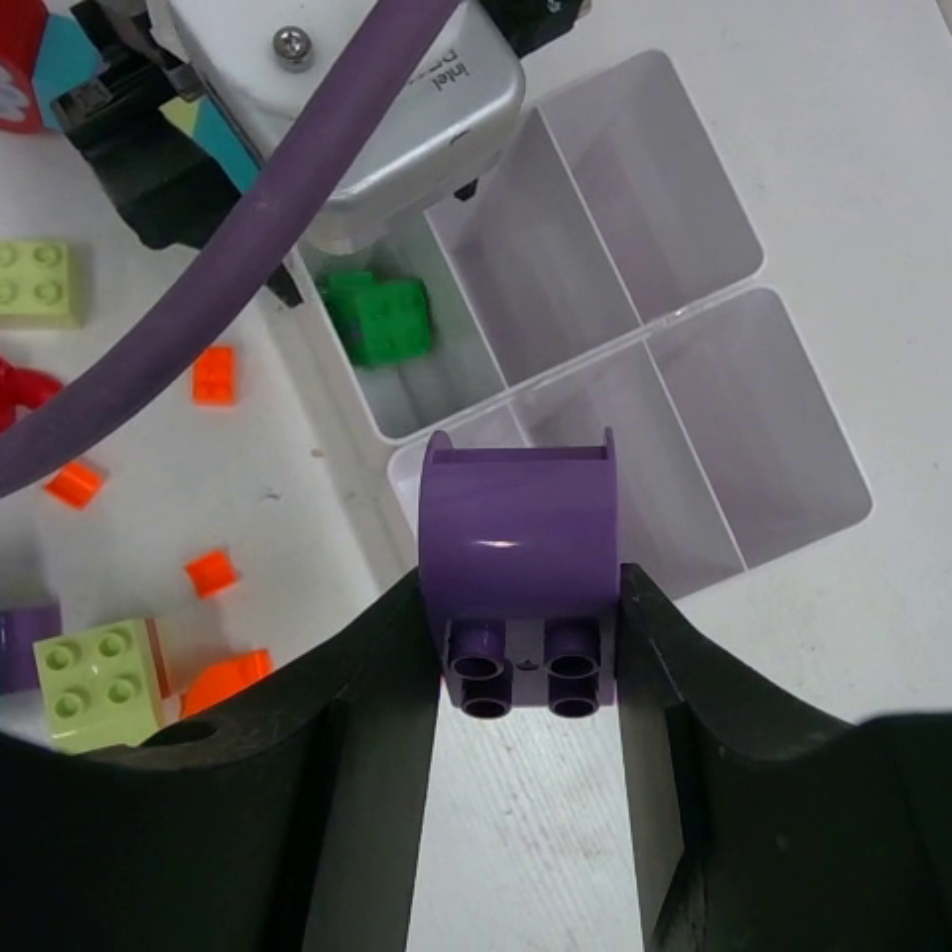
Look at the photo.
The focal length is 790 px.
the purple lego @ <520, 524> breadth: 32 mm
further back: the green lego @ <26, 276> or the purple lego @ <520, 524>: The green lego
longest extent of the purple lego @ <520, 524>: 47 mm
